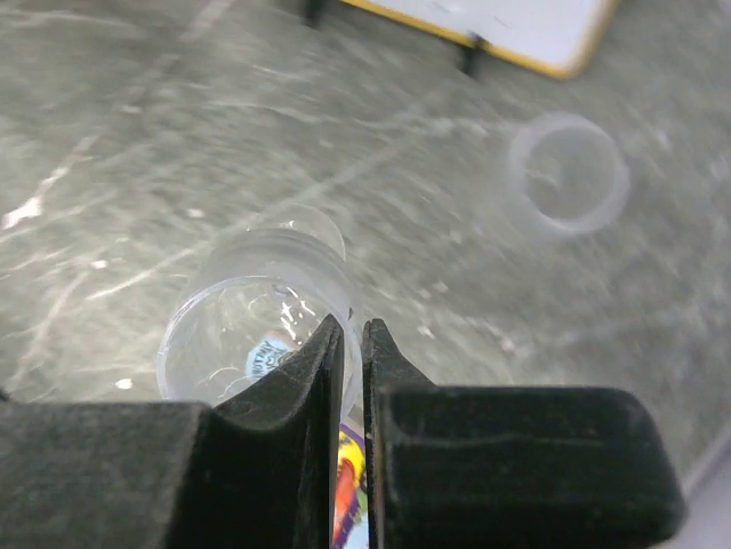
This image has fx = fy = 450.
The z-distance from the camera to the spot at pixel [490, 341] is 39.7cm.
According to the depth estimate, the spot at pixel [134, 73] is 40.5cm from the camera.
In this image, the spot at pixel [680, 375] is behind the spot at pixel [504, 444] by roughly 36.7cm.
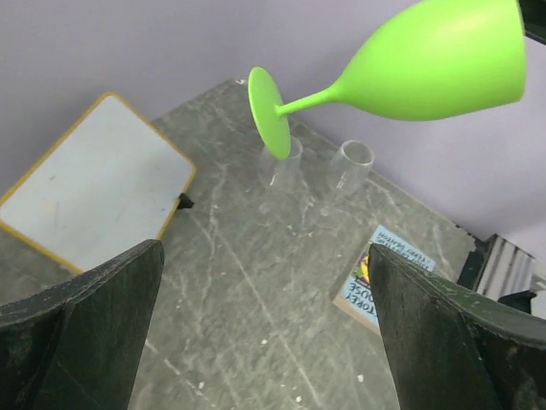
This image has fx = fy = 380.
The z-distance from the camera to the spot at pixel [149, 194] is 63.5cm.
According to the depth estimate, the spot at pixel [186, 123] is 83.7cm from the camera.
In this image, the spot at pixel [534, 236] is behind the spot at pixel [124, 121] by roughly 13.8cm.
